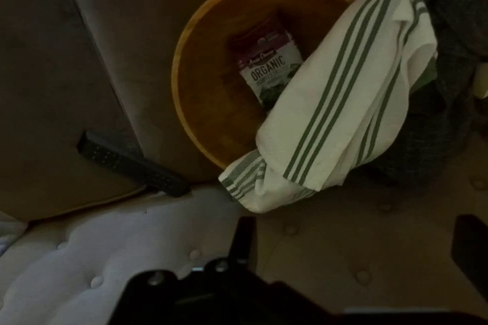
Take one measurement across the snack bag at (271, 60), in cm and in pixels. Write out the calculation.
Actual span ≈ 8.8 cm
Endpoints: (242, 77), (297, 46)
Apparent span = √((297 - 242)² + (77 - 46)²) = 63 px
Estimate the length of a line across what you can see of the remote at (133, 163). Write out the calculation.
Actual span ≈ 4.5 cm
Endpoints: (127, 178), (138, 155)
Apparent span = √((138 - 127)² + (178 - 155)²) = 25 px
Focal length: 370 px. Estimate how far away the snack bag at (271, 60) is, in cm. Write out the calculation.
Distance from the camera = focal length × actual span / apparent span = 370 × 8.8 / 63 = 51.7 cm
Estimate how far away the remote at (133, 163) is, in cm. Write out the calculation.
Distance from the camera = focal length × actual span / apparent span = 370 × 4.5 / 25 = 66.6 cm
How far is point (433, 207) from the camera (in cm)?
56.5
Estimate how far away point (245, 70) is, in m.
0.52
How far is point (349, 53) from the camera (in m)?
0.39
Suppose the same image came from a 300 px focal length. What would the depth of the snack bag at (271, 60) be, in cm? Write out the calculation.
Distance from the camera = focal length × actual span / apparent span = 300 × 8.8 / 63 = 41.9 cm
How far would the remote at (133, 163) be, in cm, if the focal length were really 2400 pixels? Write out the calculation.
Distance from the camera = focal length × actual span / apparent span = 2400 × 4.5 / 25 = 432.0 cm
